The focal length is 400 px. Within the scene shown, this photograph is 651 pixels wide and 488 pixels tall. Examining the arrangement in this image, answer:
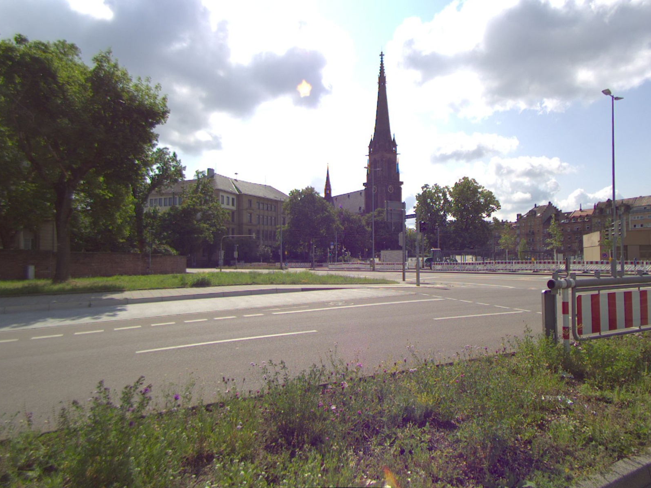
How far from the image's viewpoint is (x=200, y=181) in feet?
215

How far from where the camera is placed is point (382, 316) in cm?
881

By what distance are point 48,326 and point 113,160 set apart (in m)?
11.5

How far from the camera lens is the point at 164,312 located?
10.7 m

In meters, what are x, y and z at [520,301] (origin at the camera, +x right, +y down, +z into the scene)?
(5.81, 1.63, 11.60)

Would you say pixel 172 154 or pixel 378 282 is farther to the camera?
pixel 172 154

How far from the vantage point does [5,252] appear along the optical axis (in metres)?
31.9

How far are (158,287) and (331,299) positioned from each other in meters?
7.20

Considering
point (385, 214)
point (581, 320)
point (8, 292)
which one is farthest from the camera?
point (385, 214)

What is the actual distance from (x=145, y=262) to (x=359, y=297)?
37.4 m

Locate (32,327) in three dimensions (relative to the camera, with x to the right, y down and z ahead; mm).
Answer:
(-6357, 1760, 9110)

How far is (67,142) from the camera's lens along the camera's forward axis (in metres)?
17.5

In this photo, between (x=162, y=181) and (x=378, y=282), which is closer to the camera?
(x=378, y=282)

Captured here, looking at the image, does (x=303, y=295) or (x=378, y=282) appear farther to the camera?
(x=378, y=282)

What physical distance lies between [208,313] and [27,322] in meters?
4.12

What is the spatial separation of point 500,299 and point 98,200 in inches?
1349

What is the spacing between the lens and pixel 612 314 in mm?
5642

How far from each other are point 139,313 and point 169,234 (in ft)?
158

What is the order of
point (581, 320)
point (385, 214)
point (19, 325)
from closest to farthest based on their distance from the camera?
point (581, 320) < point (19, 325) < point (385, 214)

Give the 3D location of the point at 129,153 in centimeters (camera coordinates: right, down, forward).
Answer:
(-870, -389, 1846)

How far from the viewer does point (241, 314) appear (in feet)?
31.5

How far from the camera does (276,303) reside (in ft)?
39.3

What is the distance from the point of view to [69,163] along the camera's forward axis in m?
20.2
